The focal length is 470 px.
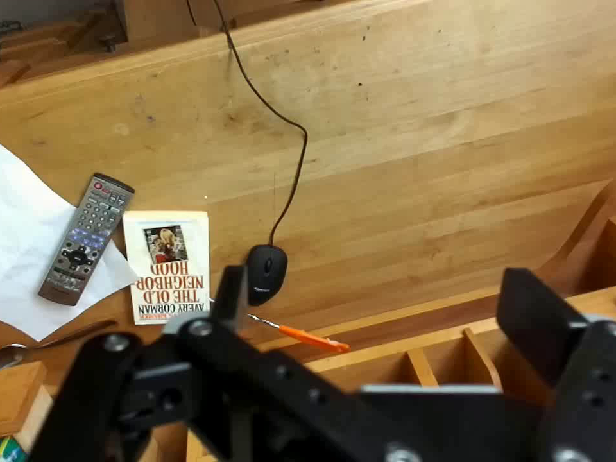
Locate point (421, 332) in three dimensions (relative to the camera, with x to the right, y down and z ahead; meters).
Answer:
(0.175, 0.157, 0.741)

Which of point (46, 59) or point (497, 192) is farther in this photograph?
point (497, 192)

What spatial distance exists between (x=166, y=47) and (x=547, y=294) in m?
0.468

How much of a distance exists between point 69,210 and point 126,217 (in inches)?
2.65

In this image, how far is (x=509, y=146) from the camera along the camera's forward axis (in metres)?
0.632

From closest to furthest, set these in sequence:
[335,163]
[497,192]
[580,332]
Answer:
[580,332] < [335,163] < [497,192]

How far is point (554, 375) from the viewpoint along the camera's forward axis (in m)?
0.132

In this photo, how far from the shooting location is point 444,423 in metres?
0.089

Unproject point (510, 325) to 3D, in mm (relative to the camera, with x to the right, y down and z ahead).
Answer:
(66, 31, 157)

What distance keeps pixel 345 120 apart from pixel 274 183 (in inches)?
4.63

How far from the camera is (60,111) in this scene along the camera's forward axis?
0.506m

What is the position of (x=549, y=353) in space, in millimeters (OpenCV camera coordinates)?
(67, 34, 135)

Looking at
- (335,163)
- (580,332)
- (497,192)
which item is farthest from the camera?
(497,192)

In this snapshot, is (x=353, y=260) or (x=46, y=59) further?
(x=353, y=260)

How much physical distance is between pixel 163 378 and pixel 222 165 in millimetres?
487

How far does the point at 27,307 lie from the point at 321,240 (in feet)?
1.383

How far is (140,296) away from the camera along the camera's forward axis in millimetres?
639

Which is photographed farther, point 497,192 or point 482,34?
point 497,192

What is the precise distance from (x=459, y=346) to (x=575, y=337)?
492 mm

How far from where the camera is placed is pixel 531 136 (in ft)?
2.064

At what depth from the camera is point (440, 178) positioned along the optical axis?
0.642 meters

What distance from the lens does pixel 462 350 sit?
596mm

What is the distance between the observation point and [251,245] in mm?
650
